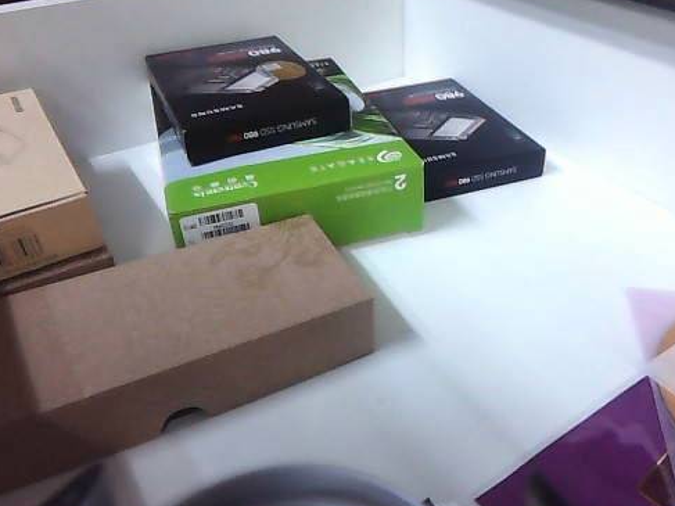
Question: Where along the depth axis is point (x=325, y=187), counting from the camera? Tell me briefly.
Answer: The distance between the lens and point (x=325, y=187) is 34.8 cm.

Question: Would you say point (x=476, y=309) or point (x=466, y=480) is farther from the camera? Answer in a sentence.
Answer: In terms of distance to the camera, between point (x=476, y=309) and point (x=466, y=480) the larger belongs to point (x=476, y=309).

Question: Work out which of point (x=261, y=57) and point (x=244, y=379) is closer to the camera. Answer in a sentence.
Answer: The nearer to the camera, of point (x=261, y=57) and point (x=244, y=379), is point (x=244, y=379).

